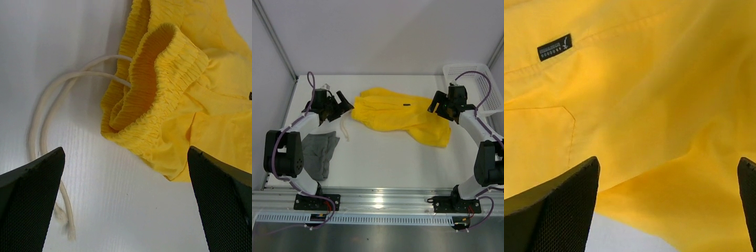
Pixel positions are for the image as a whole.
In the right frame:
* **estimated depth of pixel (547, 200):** 9.3 cm
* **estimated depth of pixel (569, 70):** 29.2 cm
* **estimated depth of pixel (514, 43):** 30.8 cm
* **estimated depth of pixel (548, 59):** 29.7 cm
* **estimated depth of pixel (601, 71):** 27.7 cm
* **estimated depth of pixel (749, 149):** 21.2 cm
